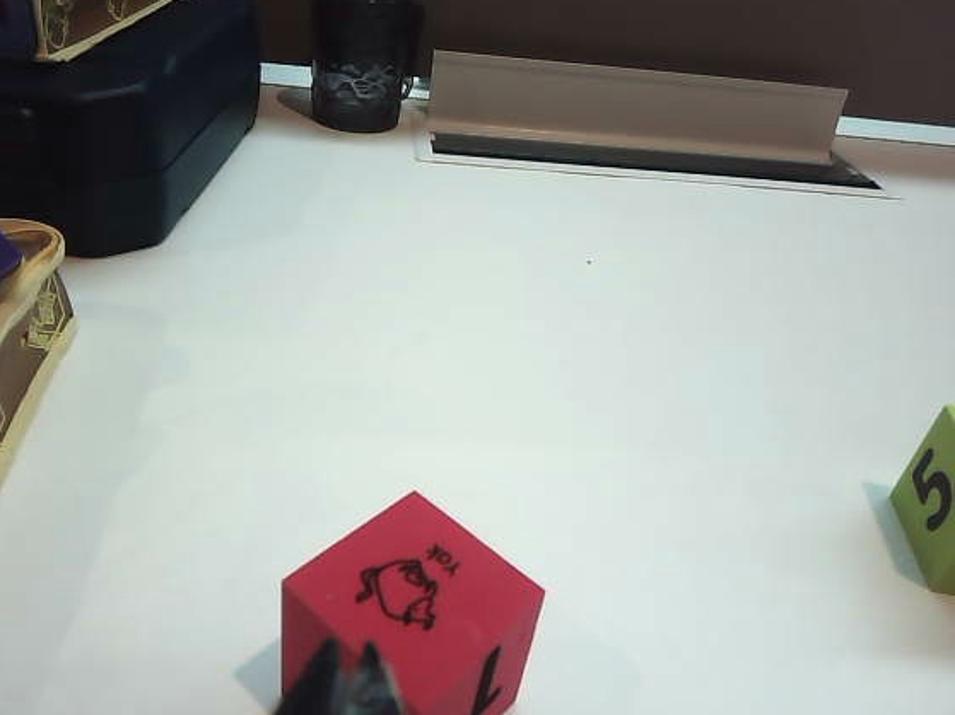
Q1. If someone wrongly assumed the green block at 923,497 and the red block at 410,582 were equally far from the camera, would they underestimate or overestimate how big the red block at 410,582 is compared with the green block at 923,497?
A1. overestimate

Q2. If the aim is to nudge the green block at 923,497 so it ends up further from the red block at 410,582, should the gripper contact the green block at 923,497 on its right or left side from the camera's perspective?
A2. left

Q3. Would it be wrong to say the green block at 923,497 is in the left half of the picture?
A3. yes

Q4. If the lens is focused on the green block at 923,497, should I tell the photographer to turn the focus nearer or farther to sharpen the red block at 410,582?
A4. nearer

